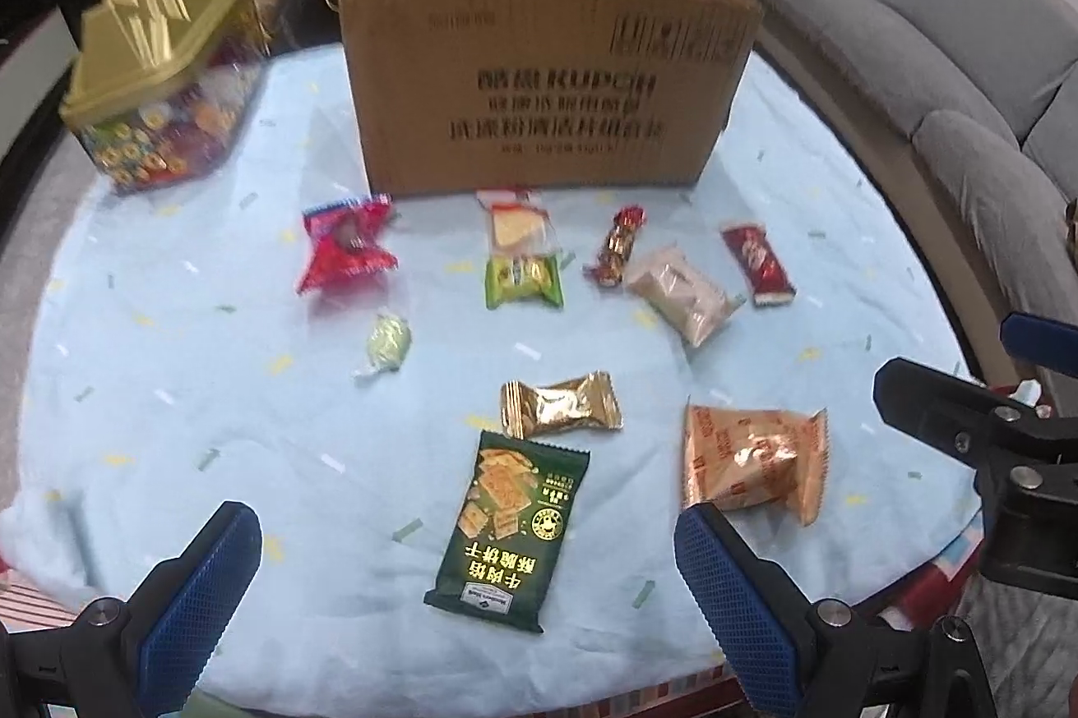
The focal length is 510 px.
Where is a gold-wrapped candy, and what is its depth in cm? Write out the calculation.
Position in the image: (576, 402)
Endpoints: (501, 411), (617, 399)
Size in the image = sqrt((617 - 501)**2 + (411 - 399)**2) = 117 px
Physical size ~ 5.9 cm
Distance from the camera = focal length * physical size / size in the image = 510 * 5.9 / 117 = 25.7 cm
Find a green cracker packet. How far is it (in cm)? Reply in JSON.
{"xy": [507, 536], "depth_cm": 21.2}
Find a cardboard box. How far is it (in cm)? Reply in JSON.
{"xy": [553, 54], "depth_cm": 22.9}
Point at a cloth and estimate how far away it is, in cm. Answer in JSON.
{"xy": [183, 384], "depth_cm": 25.8}
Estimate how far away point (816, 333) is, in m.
0.273
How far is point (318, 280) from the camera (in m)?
0.265
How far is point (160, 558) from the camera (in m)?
0.212
